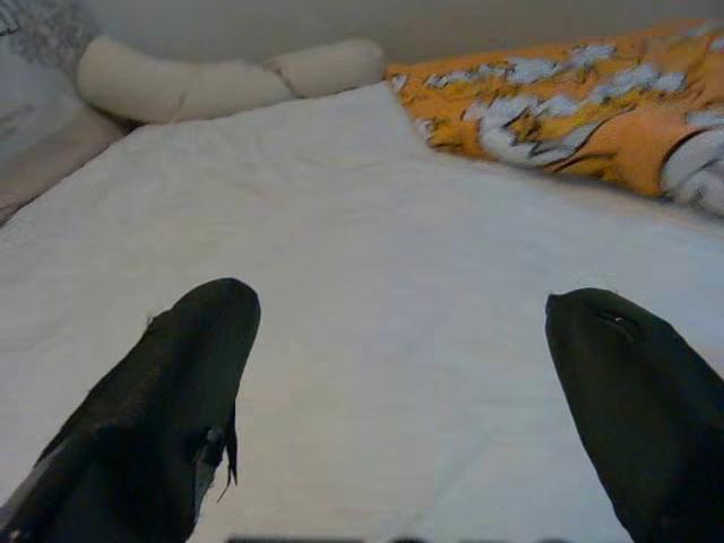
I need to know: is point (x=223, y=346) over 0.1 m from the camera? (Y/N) N
